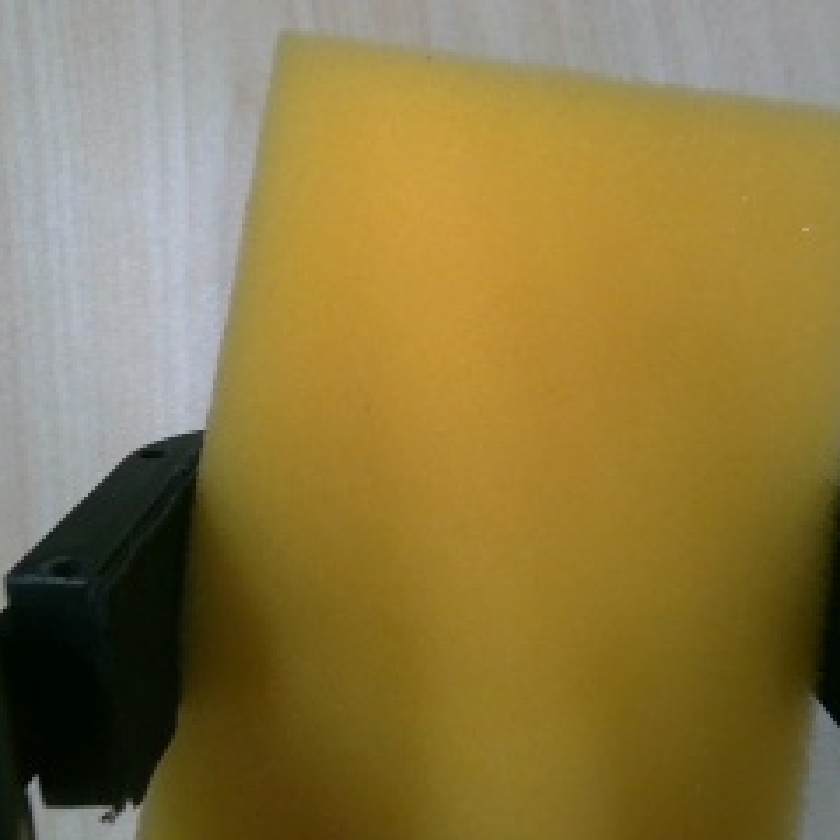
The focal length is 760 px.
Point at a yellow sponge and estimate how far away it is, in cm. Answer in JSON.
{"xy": [530, 421], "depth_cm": 7.6}
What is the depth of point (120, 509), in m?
0.076
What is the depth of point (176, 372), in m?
0.140
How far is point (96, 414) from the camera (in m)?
0.140
